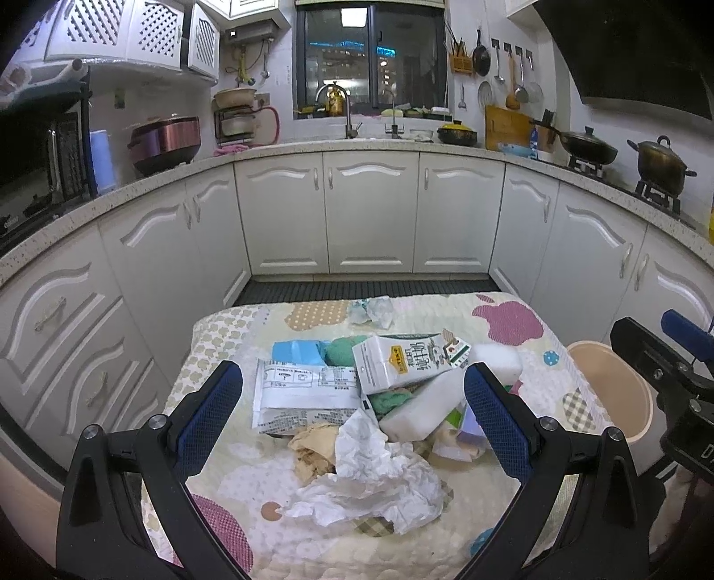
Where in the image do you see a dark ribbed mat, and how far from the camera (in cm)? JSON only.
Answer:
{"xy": [371, 288], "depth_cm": 149.0}

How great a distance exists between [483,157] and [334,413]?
136.8 centimetres

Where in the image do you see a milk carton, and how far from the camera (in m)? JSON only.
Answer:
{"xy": [402, 364], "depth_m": 0.248}

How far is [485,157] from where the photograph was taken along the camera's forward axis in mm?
1144

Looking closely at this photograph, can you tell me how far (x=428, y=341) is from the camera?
292 millimetres

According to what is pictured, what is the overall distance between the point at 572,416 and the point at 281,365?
362 mm

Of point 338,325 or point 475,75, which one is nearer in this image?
point 338,325

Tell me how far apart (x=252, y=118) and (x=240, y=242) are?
2.864ft

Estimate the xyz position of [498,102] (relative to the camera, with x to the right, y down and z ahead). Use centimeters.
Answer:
(87.1, -114.0, 119.2)

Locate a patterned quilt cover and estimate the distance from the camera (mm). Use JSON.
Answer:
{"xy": [513, 321], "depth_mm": 414}

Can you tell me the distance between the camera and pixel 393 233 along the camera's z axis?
4.577ft

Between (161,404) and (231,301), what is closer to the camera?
(161,404)

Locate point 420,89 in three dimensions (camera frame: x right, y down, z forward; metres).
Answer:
(0.471, -1.428, 1.505)

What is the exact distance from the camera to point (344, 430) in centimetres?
22.3

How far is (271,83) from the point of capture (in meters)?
1.386

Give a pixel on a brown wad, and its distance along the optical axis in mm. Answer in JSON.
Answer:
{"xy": [315, 449], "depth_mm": 204}

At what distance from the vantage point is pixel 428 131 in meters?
1.469

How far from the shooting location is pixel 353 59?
1412 mm

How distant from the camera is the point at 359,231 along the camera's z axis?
1394 mm

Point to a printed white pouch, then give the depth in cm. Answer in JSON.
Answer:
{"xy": [308, 393], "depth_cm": 24.4}

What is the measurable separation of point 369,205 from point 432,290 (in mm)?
564

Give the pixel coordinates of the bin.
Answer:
[616,393]

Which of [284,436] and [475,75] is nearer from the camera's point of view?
[284,436]
